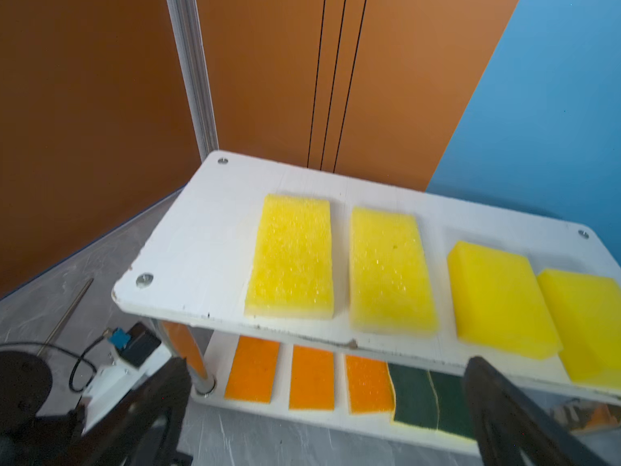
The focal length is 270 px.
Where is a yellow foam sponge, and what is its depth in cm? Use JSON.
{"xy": [292, 284], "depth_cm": 21.3}
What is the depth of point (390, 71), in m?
0.454
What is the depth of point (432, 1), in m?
0.374
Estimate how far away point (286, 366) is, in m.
0.456
